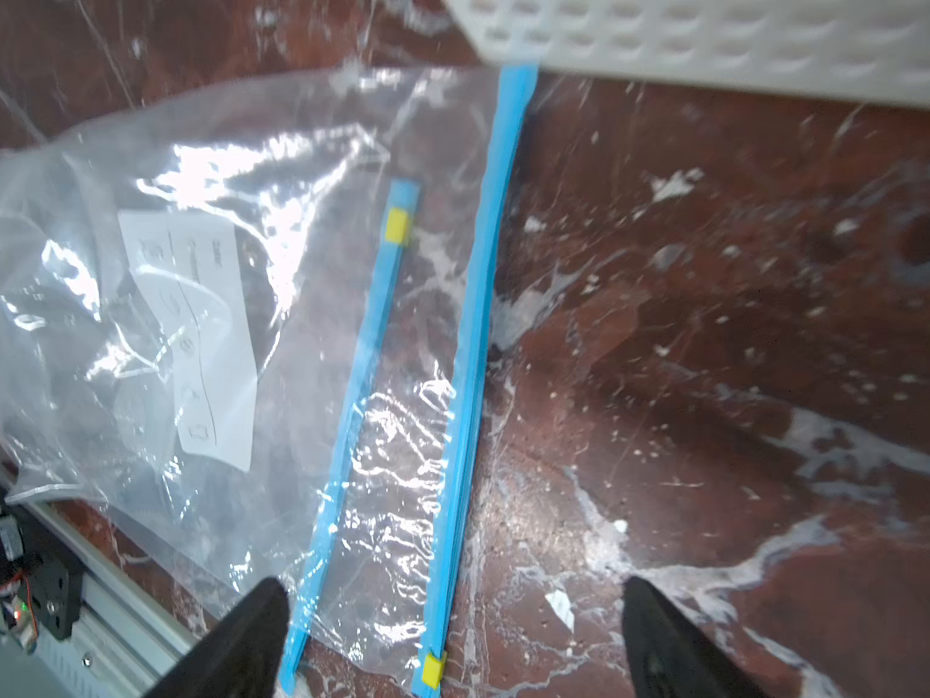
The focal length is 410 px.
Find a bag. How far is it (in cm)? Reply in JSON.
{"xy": [285, 374], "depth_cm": 22.6}
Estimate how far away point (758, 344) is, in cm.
13.8
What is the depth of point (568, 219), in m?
0.16
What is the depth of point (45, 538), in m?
0.34
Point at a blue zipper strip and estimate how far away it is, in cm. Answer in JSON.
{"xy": [405, 191], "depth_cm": 18.8}
